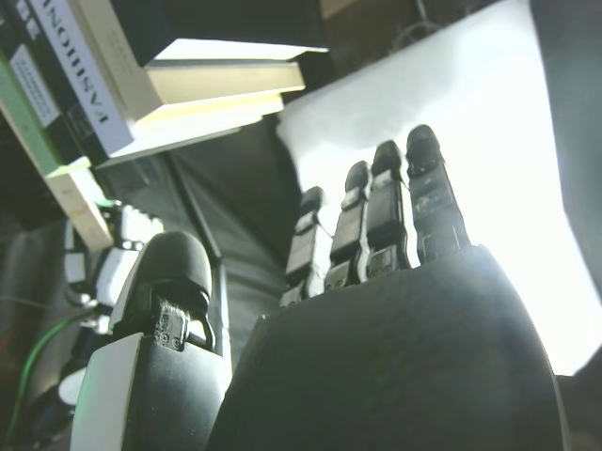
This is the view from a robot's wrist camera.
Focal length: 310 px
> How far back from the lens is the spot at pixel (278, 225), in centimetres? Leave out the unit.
113.4
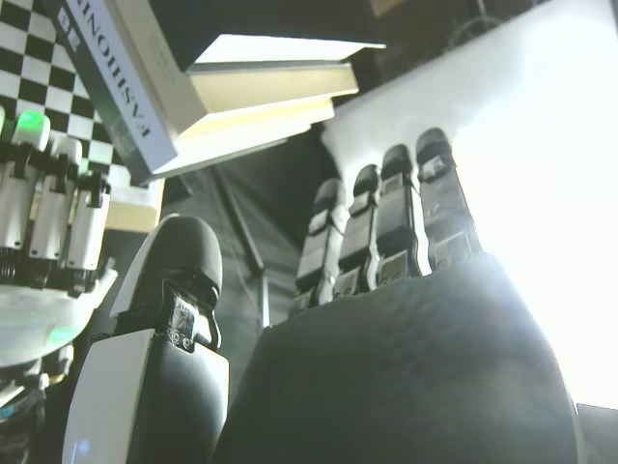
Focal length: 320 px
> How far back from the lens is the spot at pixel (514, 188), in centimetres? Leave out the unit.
71.3
